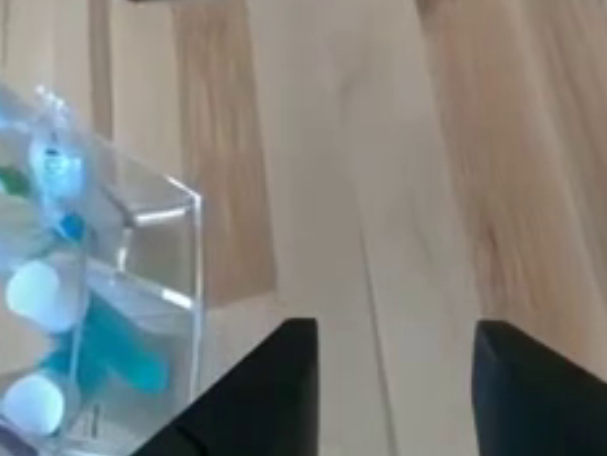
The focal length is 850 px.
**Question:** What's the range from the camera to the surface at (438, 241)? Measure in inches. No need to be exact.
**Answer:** 13 inches.

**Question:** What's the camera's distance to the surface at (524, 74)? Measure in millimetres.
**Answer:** 345 millimetres.

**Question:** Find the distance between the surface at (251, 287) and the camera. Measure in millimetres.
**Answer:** 381 millimetres.

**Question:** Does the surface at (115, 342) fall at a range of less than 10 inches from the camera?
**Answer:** No.

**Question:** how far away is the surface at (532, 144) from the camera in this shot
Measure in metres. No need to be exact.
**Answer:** 0.33 metres.

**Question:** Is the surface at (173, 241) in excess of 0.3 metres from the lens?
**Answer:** Yes.

